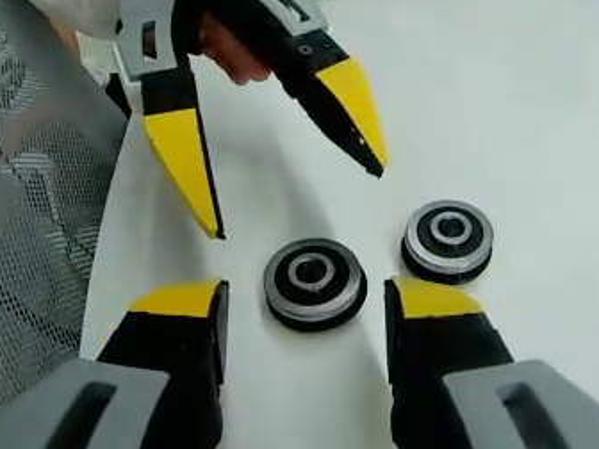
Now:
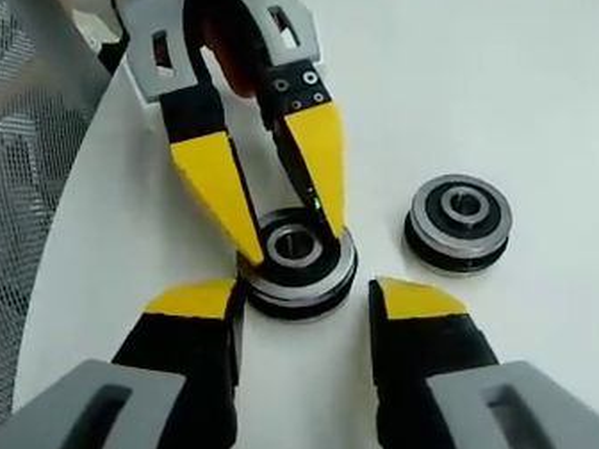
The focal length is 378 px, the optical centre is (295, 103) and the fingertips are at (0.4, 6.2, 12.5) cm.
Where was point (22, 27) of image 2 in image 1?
[31, 68]
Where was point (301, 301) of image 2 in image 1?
[318, 316]
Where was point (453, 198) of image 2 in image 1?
[440, 223]
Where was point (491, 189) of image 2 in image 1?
[474, 211]
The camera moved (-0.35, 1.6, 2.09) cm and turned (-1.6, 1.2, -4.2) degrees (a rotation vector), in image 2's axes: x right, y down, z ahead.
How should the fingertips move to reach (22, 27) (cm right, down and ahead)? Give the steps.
In image 1: (31, 68)
Lens distortion: too large to triangulate
Estimated depth: about 22.3 cm
Right of the camera: about -20.3 cm
Down from the camera: about -5.6 cm
Offset = (right, down, depth) - fingertips = (-20.3, -5.6, 22.3) - (0.4, 6.2, 12.5) = (-20.7, -11.8, 9.8) cm
Between the fingers? no
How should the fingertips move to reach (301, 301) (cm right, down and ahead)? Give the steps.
In image 1: (318, 316)
Lens distortion: too large to triangulate
Estimated depth: about 10.8 cm
Right of the camera: about 0.2 cm
Down from the camera: about 6.3 cm
Offset = (right, down, depth) - fingertips = (0.2, 6.3, 10.8) - (0.4, 6.2, 12.5) = (-0.2, 0.1, -1.7) cm
Between the fingers? yes
